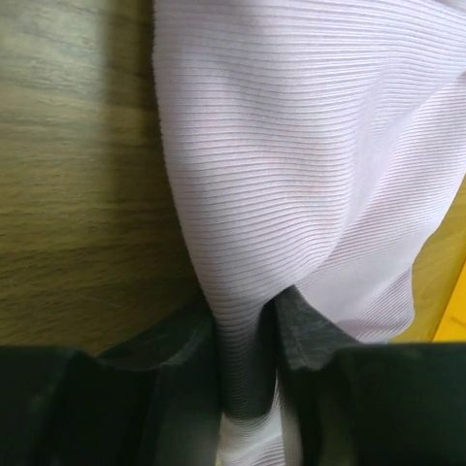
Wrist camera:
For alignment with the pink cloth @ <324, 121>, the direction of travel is right.
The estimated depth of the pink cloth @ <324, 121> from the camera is five inches.
